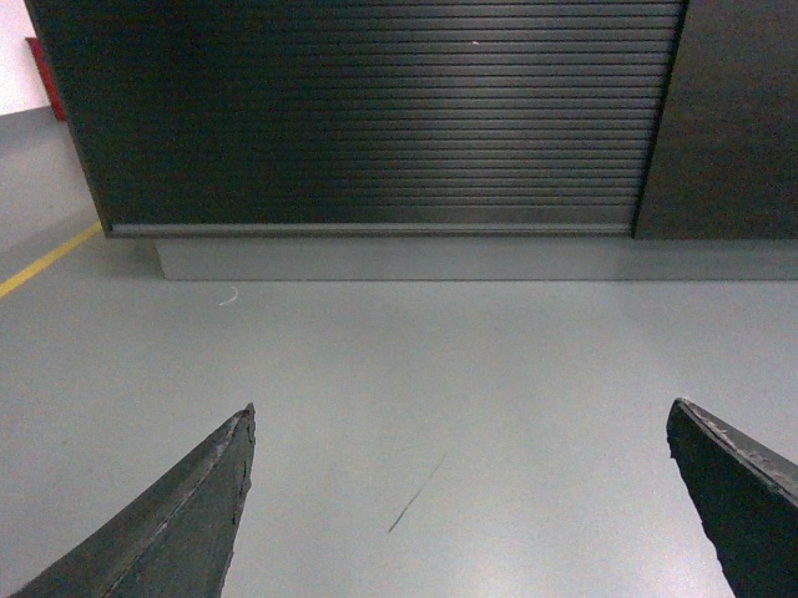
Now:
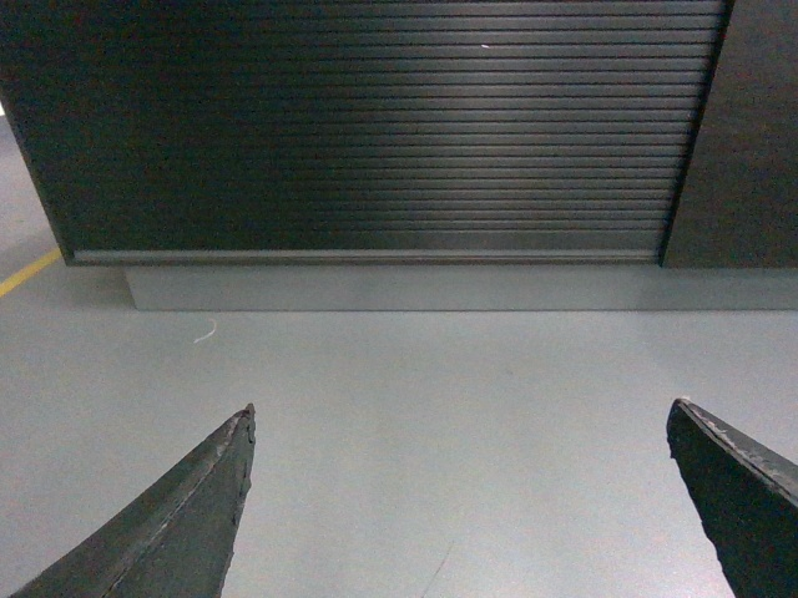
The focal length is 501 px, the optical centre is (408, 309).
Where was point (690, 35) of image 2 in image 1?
[652, 33]
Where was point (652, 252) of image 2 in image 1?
[625, 225]
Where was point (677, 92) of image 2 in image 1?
[643, 83]
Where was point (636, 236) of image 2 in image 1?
[611, 210]
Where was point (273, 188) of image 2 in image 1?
[288, 168]
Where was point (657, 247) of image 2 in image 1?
[629, 221]
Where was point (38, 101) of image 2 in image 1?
[81, 90]
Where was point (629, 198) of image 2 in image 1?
[603, 177]
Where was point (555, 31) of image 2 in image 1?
[536, 29]
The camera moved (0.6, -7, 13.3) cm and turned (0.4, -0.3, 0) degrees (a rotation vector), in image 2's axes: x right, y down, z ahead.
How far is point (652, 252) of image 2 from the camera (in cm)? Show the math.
In image 1: (625, 225)
Lens distortion: small
Corrected for the turn = (625, 225) rotated by (-0.4, 0.3, 0) degrees = (628, 228)
Disparity in x = 628 − 652 = -24 px
Pixels from centre = 628 − 408 = 220 px
Depth = (focal length × move right − pixels from centre × move ahead) / disparity = (501 × 0.6 − 220 × 13.3) / (-24) = (300.6 − 2926) / (-24) = -2625.4 / (-24) = 109.4 cm
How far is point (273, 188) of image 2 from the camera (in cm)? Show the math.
In image 1: (288, 168)
Lens distortion: small
Corrected for the turn = (288, 168) rotated by (-0.4, 0.3, 0) degrees = (291, 172)
Disparity in x = 291 − 273 = 18 px
Pixels from centre = 291 − 408 = -117 px
Depth = (focal length × move right − pixels from centre × move ahead) / disparity = (501 × 0.6 − (-117) × 13.3) / 18 = (300.6 − (-1556.1)) / 18 = 1856.7 / 18 = 103.2 cm
